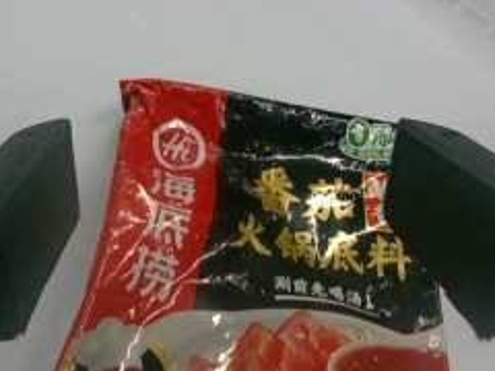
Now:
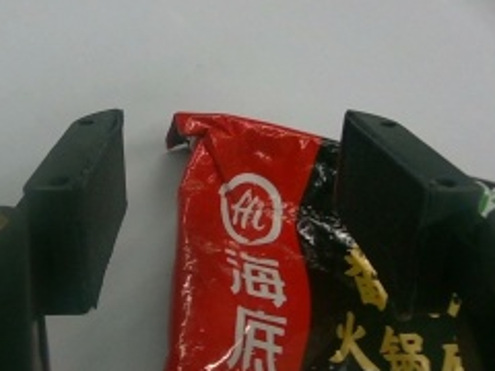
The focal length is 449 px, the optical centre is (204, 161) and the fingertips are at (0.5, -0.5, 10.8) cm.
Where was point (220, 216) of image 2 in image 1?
[152, 149]
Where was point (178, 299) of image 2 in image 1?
[112, 196]
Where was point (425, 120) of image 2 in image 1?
[348, 83]
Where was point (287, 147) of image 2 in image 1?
[204, 100]
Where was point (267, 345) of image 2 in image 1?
[175, 225]
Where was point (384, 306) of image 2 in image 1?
[285, 213]
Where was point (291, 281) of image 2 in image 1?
[202, 190]
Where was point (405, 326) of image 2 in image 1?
[299, 227]
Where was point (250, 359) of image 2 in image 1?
[161, 233]
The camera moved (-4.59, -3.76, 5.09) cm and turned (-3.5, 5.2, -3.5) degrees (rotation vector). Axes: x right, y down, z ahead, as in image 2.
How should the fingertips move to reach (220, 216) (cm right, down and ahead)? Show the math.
Same point in image 1: (152, 149)
Lens distortion: small
Without the rotation = (152, 149) rotated by (3.5, -5.2, 3.5) degrees = (112, 117)
Disparity in x = 112 − 220 = -108 px
Pixels from centre = 112 − 204 = -92 px
Depth = (focal length × move right − pixels from centre × move ahead) ÷ disparity = (449 × (-4.59) − (-92) × 5.09) ÷ (-108) = (-2060.91 − (-468.28)) ÷ (-108) = -1592.63 ÷ (-108) = 14.7 cm
Right of the camera = (x − centre x) × depth ÷ focal length = (220 − 204) × 14.7 ÷ 449 = 0.5 cm
Down from the camera = (y − centre y) × depth ÷ focal length = (216 − 161) × 14.7 ÷ 449 = 1.8 cm
Offset = (right, down, depth) − fingertips = (0.5, 1.8, 14.7) − (0.5, -0.5, 10.8) = (0.0, 2.3, 3.9) cm
Is that point where the fingertips would close? no
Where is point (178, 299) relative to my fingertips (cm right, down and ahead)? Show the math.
Same point in image 1: (112, 196)
Lens distortion: small
Without the rotation = (112, 196) rotated by (3.5, -5.2, 3.5) degrees = (68, 162)
Disparity in y = 162 − 299 = -137 px
Pixels from centre = 162 − 161 = 1 px
Depth = (focal length × move down − pixels from centre × move ahead) ÷ disparity = (449 × (-3.76) − 1 × 5.09) ÷ (-137) = (-1688.24 − 5.09) ÷ (-137) = -1693.33 ÷ (-137) = 12.4 cm
Right of the camera = (x − centre x) × depth ÷ focal length = (178 − 204) × 12.4 ÷ 449 = -0.7 cm
Down from the camera = (y − centre y) × depth ÷ focal length = (299 − 161) × 12.4 ÷ 449 = 3.8 cm
Offset = (right, down, depth) − fingertips = (-0.7, 3.8, 12.4) − (0.5, -0.5, 10.8) = (-1.2, 4.3, 1.6) cm
Is that point where the fingertips would close? no
